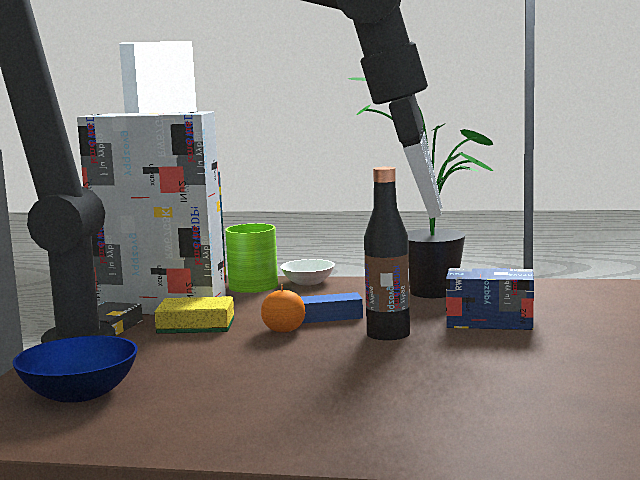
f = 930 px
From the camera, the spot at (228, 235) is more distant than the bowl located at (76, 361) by 1.2 ft.
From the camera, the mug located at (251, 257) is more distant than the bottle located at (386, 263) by 0.9 ft.
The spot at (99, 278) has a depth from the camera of 4.7 ft.
